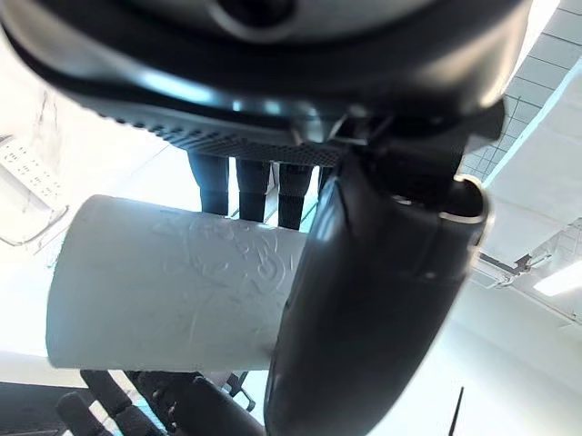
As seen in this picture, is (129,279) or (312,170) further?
(312,170)

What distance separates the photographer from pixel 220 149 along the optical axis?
0.076 meters

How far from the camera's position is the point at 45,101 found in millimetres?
637

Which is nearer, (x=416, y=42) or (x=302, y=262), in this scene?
(x=416, y=42)

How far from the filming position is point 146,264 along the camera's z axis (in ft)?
0.298

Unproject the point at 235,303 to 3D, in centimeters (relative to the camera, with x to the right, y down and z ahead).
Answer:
(-2.4, 2.7, 9.9)

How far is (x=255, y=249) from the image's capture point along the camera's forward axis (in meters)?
0.106

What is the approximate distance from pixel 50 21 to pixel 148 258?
66mm

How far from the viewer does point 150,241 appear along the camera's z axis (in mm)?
92

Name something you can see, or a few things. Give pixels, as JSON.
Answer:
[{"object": "cup", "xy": [173, 292]}]

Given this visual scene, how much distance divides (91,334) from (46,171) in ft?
2.767

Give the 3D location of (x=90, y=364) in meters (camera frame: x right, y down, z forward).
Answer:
(-0.070, 0.045, 0.091)

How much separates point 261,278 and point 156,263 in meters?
0.035

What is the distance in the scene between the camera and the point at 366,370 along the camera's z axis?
0.064 meters

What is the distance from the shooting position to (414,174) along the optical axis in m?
0.051

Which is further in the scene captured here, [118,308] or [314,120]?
[118,308]

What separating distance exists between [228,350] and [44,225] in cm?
94.6

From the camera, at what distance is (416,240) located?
4.8cm
